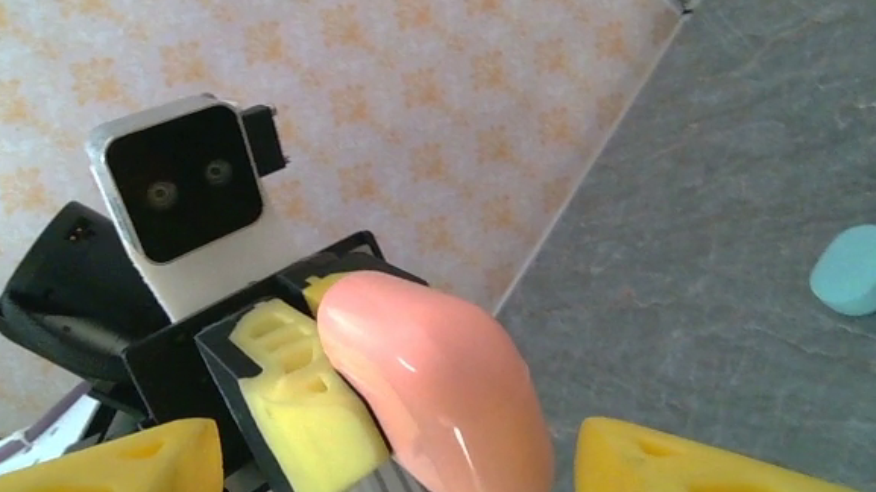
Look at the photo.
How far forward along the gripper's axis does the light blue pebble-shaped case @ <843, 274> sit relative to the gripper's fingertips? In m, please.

Approx. 0.260 meters.

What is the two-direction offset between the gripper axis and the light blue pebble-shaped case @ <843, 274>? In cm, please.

Right by 29.0 centimeters and down by 12.5 centimeters.

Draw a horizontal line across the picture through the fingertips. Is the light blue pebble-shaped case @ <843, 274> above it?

Yes.

